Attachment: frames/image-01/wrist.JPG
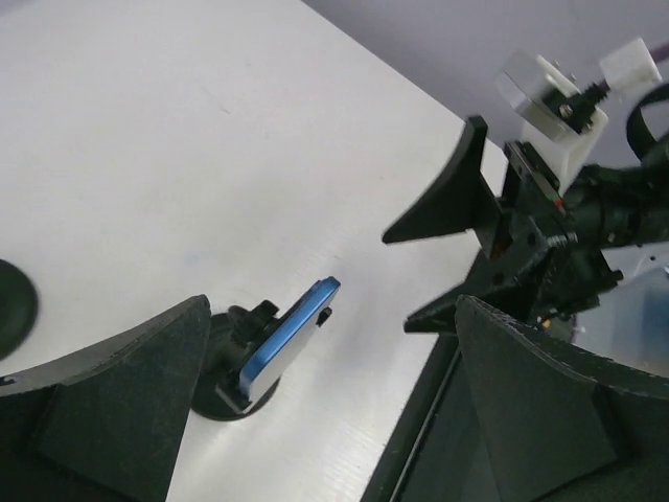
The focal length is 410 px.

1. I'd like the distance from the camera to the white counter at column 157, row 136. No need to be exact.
515 millimeters
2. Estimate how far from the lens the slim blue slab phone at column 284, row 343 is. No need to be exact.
216 millimeters
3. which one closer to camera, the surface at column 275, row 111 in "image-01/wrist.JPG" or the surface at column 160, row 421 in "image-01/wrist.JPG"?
The surface at column 160, row 421 in "image-01/wrist.JPG"
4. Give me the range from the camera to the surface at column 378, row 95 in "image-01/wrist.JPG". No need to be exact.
673 millimeters
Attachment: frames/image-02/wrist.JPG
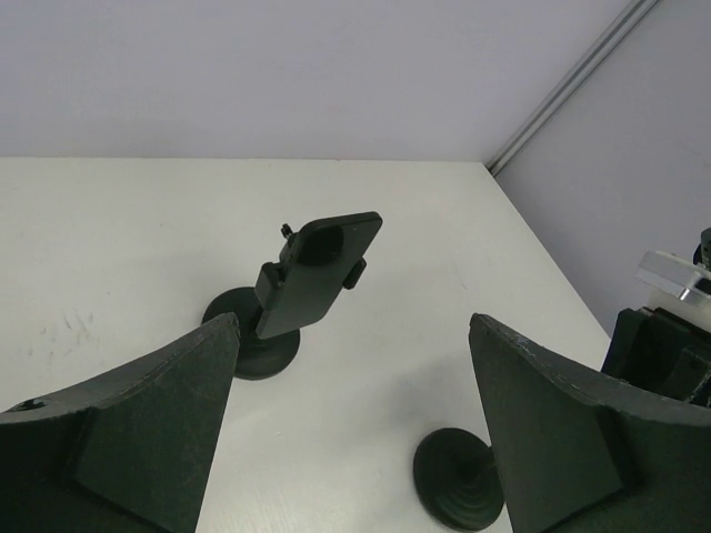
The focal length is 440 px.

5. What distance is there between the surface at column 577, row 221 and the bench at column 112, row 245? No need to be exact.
839 millimeters
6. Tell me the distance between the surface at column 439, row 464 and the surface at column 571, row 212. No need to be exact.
642 millimeters
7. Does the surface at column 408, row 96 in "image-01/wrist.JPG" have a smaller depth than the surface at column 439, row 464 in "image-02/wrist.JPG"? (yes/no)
No
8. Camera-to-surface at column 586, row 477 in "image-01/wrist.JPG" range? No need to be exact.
72 millimeters
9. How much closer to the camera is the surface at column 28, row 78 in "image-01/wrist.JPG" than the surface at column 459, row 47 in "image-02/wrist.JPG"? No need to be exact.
173 millimeters
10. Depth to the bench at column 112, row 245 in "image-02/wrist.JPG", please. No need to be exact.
484 millimeters
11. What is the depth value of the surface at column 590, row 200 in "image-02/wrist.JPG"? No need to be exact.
870 millimeters
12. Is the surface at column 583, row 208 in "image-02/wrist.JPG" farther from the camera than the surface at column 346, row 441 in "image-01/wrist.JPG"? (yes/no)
Yes
